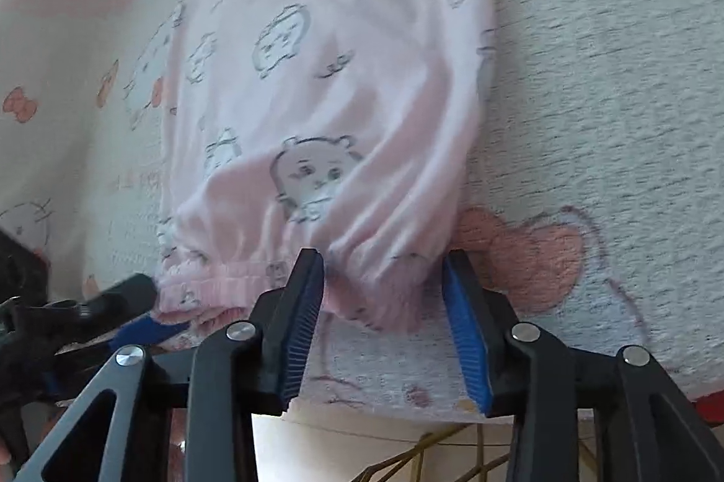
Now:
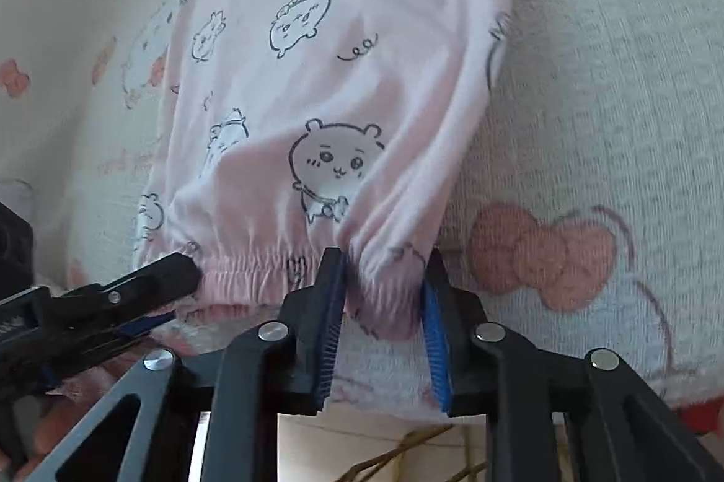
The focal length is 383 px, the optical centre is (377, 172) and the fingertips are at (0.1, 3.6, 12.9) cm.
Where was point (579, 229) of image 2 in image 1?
[549, 230]
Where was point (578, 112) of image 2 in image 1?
[544, 113]
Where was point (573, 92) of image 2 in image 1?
[539, 94]
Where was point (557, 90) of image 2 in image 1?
[523, 93]
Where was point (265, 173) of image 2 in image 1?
[253, 187]
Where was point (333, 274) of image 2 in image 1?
[306, 277]
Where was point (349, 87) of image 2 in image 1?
[327, 102]
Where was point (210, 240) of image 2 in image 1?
[210, 250]
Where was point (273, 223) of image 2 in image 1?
[260, 233]
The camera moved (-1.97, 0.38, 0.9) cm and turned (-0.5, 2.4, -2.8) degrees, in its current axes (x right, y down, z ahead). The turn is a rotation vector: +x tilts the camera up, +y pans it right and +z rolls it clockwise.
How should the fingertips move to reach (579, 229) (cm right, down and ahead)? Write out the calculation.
Match in image 1: (549, 230)
Lens distortion: too large to triangulate
Estimated depth ≈ 11.6 cm
Right of the camera ≈ 6.9 cm
Down from the camera ≈ 1.9 cm
From the fingertips = (right, down, depth) − fingertips = (6.9, 1.9, 11.6) − (0.1, 3.6, 12.9) = (6.8, -1.7, -1.3) cm
Is that point where the fingertips would close? no
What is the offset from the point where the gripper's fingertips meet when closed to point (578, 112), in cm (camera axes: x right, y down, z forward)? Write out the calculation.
Match in image 1: (544, 113)
Lens distortion: too large to triangulate
Estimated depth ≈ 12.3 cm
Right of the camera ≈ 7.3 cm
Down from the camera ≈ -2.2 cm
From the fingertips = (right, down, depth) − fingertips = (7.3, -2.2, 12.3) − (0.1, 3.6, 12.9) = (7.2, -5.8, -0.6) cm
Is that point where the fingertips would close? no
